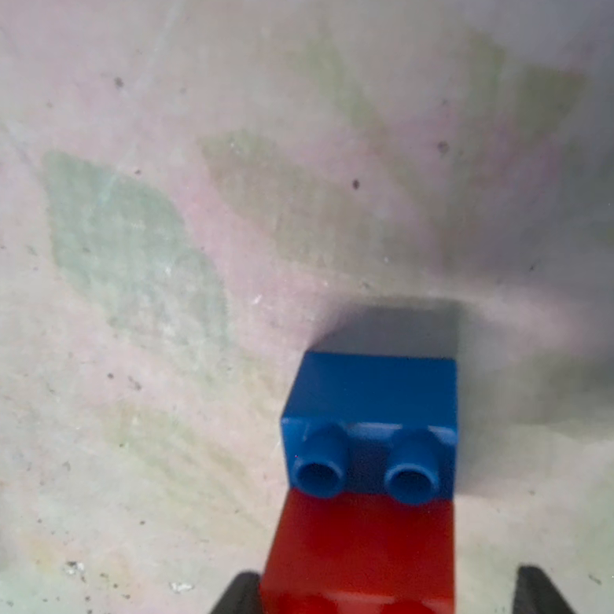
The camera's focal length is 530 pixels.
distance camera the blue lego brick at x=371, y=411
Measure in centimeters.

9 cm.

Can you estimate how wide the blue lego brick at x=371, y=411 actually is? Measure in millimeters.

31 mm.

